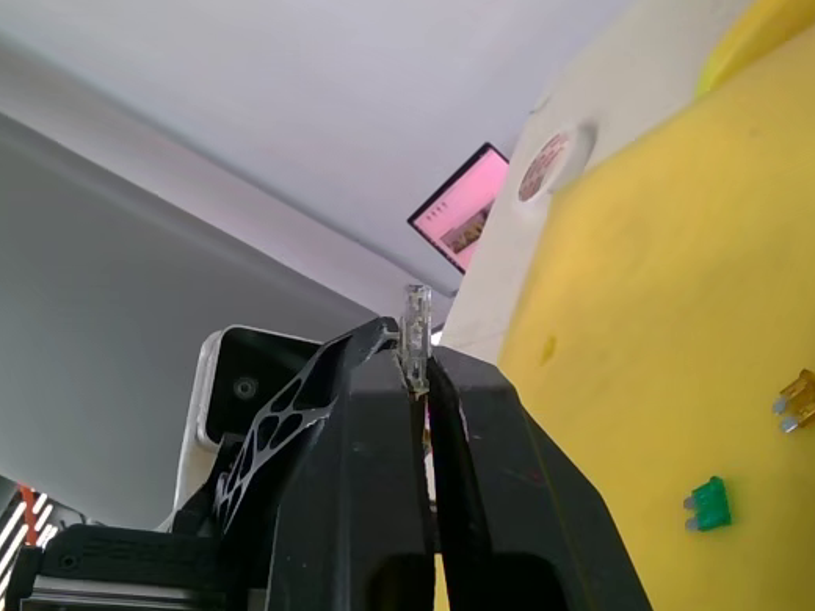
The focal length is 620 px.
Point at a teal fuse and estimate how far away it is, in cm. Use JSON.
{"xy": [709, 503], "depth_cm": 24.2}
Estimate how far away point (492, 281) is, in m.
0.658
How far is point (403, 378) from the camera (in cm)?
8.5
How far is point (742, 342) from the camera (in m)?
0.272
